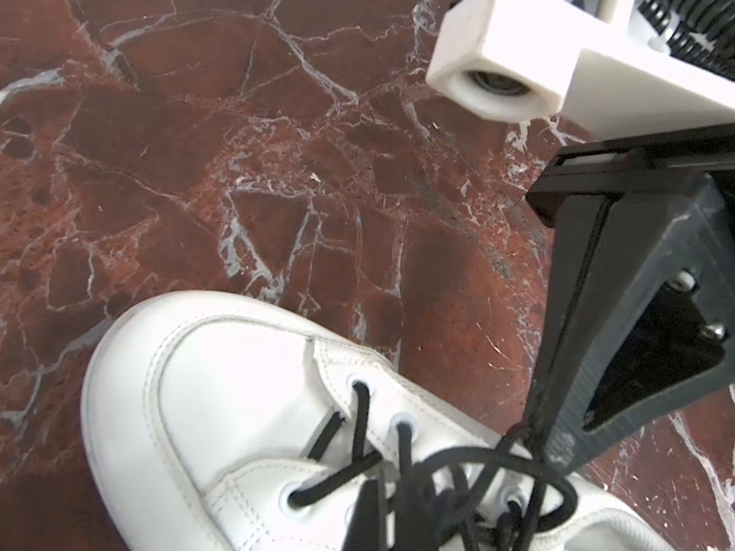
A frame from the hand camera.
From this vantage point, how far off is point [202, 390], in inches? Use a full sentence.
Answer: Point [202, 390] is at a depth of 6 inches.
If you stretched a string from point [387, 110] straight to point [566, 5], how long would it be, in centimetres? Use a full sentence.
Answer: The distance from point [387, 110] to point [566, 5] is 20 centimetres.
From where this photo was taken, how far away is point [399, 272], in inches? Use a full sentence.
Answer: Point [399, 272] lies at roughly 10 inches from the camera.
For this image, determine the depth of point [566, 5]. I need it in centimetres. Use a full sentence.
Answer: The camera sees point [566, 5] at a depth of 11 centimetres.
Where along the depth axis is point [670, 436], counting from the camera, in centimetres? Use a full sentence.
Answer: From where the picture was taken, point [670, 436] is about 26 centimetres away.
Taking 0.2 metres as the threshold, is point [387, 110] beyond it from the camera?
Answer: yes
